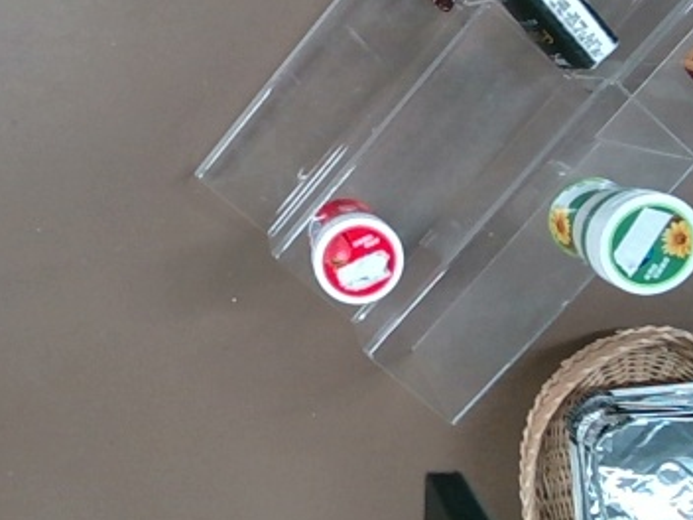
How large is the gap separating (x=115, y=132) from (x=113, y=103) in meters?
0.023

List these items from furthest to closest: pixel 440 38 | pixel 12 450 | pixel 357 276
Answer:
pixel 12 450, pixel 440 38, pixel 357 276

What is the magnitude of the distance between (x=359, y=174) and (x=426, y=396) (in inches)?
7.57

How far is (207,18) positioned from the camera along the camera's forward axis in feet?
1.901

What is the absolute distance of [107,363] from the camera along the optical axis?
2.093ft

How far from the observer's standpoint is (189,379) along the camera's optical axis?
0.647 meters

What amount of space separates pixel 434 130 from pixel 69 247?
305 millimetres

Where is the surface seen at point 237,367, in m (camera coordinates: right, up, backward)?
(-0.091, -0.089, -0.648)

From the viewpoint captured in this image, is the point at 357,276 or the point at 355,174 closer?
the point at 357,276

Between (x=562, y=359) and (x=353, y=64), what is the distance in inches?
11.87

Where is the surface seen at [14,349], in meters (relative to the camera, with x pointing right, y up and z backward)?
(-0.275, -0.075, -0.629)

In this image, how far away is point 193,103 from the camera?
1.948 feet

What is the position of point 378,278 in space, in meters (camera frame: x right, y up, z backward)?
(0.017, -0.010, -0.426)

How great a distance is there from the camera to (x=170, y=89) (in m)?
0.590

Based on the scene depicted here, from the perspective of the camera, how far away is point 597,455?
0.622 meters

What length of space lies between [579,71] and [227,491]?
0.438 meters

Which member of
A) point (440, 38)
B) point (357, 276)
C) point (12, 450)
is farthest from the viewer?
point (12, 450)

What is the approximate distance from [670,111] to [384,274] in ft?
0.999

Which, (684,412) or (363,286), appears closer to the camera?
(363,286)

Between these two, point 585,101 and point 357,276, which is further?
point 585,101

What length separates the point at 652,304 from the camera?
2.196 feet

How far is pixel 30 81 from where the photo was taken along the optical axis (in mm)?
577

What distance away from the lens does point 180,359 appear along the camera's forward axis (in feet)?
2.106
